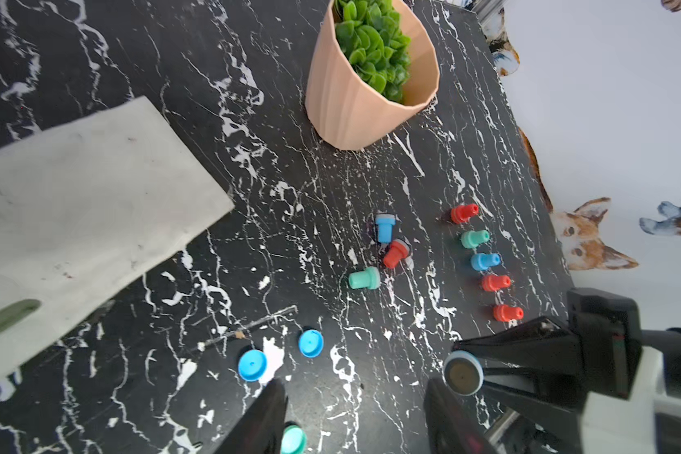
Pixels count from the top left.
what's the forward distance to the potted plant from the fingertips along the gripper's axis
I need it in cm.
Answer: 25.2 cm or so.
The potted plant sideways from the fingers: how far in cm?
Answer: From here, 0.7 cm left.
